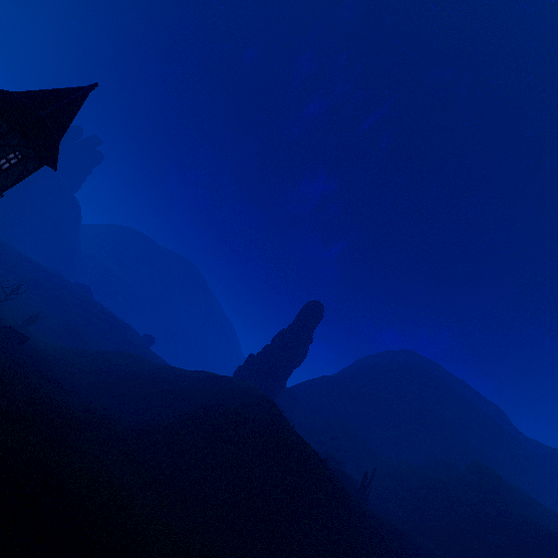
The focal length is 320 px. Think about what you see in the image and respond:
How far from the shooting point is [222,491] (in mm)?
29205

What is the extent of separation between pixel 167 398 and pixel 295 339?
34654mm

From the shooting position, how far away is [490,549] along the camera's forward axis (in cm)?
4006

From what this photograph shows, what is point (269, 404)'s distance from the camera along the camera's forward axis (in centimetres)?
4444

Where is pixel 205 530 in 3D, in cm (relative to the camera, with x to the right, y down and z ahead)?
(-554, 1927, 2443)

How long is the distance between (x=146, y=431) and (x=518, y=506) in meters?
60.5

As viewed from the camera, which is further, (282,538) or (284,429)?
(284,429)

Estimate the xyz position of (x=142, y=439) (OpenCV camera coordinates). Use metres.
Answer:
(-14.31, 17.01, 34.37)

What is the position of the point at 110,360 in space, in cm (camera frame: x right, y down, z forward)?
(-3045, 1516, 6016)

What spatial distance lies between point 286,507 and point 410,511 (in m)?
31.8

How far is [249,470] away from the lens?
31.5 meters

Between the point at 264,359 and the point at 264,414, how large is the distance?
102ft

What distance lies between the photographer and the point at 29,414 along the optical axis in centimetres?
2372

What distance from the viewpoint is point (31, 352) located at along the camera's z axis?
46417mm

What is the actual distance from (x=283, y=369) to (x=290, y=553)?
46.9m

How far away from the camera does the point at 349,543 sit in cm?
2974

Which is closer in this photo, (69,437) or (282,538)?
(69,437)

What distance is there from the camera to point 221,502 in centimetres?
2816

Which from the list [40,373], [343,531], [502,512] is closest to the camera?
[343,531]

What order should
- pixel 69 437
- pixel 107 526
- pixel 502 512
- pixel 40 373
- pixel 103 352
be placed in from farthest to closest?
pixel 103 352 → pixel 502 512 → pixel 40 373 → pixel 69 437 → pixel 107 526

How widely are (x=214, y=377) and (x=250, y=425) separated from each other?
64.4 ft

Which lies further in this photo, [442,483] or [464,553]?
[442,483]

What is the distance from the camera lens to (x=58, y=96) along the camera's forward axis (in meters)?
22.4
